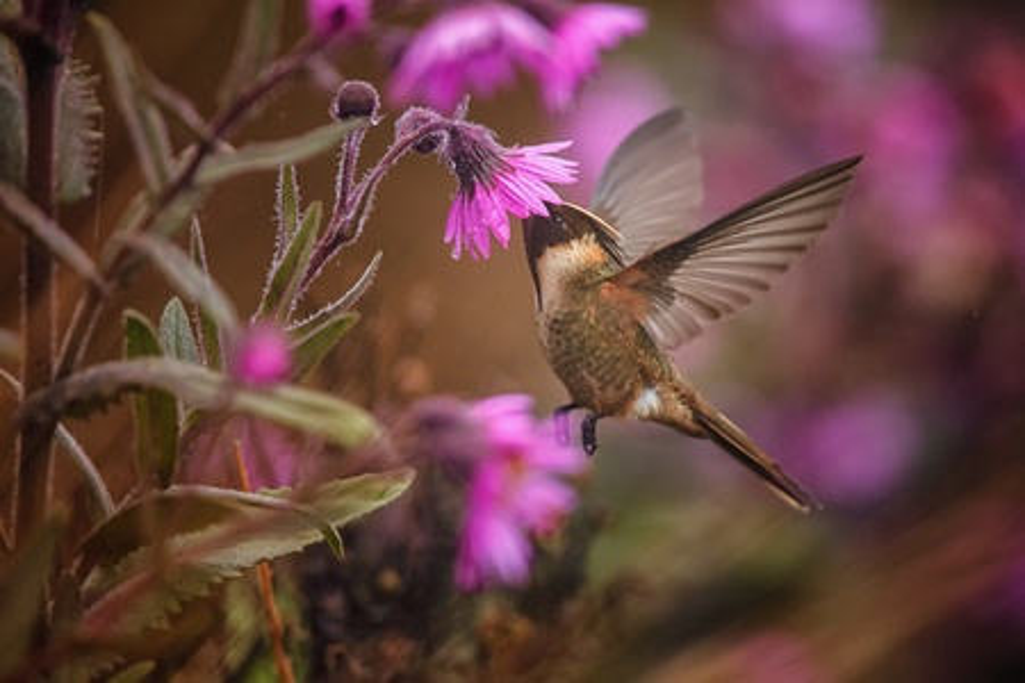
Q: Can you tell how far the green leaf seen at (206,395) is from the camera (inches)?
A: 19.3
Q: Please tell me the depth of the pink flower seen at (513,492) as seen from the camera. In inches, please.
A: 21.1
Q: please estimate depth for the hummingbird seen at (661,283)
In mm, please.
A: 662
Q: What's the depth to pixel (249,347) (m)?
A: 0.484
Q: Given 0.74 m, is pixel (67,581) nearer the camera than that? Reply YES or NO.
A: YES
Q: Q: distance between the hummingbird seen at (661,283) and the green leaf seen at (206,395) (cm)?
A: 20.2
